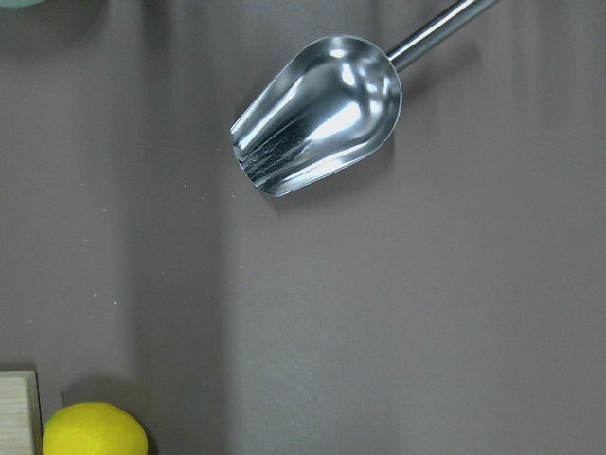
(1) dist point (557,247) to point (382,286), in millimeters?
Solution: 158 mm
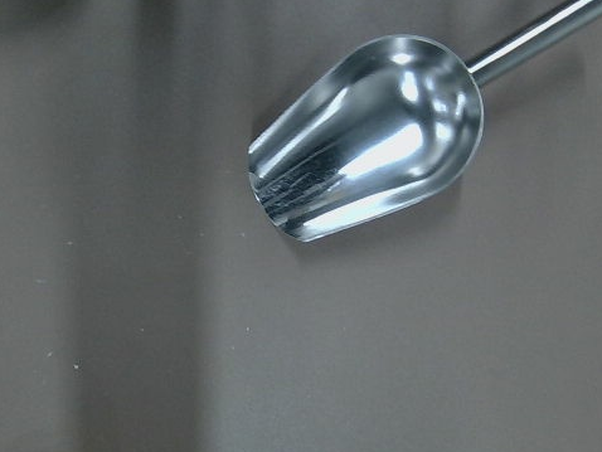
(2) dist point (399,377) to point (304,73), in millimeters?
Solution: 210 mm
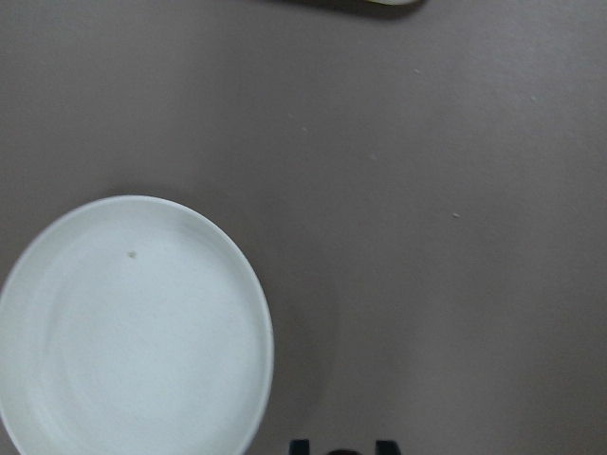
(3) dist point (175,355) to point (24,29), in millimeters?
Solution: 290 mm
